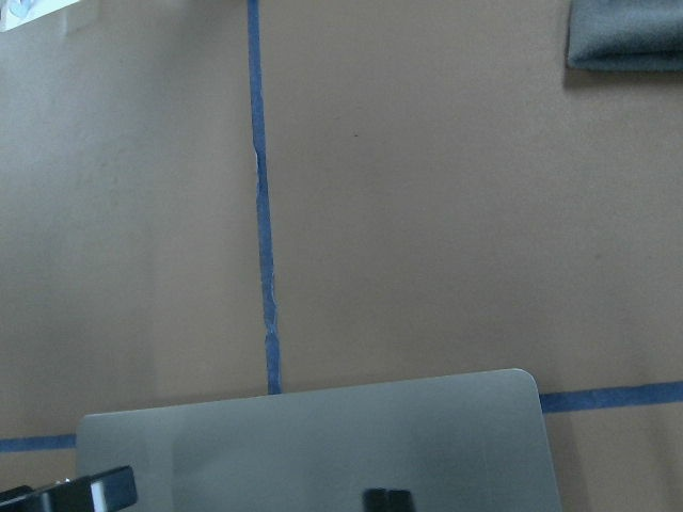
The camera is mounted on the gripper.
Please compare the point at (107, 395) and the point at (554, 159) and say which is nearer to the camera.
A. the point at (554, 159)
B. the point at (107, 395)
A.
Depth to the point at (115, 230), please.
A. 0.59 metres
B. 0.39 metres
B.
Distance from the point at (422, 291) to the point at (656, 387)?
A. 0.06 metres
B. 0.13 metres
B.
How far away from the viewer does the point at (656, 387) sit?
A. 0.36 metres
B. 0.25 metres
B.
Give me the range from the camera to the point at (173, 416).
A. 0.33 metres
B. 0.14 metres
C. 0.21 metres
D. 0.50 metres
A.
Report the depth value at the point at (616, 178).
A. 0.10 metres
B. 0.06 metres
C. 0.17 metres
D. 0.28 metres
D.
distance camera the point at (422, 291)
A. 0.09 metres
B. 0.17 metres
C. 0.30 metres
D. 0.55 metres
C.
